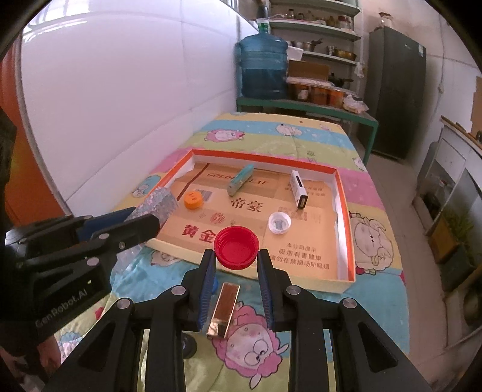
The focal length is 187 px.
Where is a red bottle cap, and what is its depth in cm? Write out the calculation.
Location: (237, 247)
Edges: (214, 248), (259, 248)
Apparent size = 259 - 214 = 45 px
Physical size ≈ 3.0 cm
Depth = focal length · physical size / apparent size = 187 · 3.0 / 45 = 12.5 cm
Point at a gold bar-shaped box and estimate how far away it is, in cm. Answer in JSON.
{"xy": [224, 311], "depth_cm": 16.2}
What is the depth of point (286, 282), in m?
0.09
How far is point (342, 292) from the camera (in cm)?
17.3
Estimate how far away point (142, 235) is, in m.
0.12
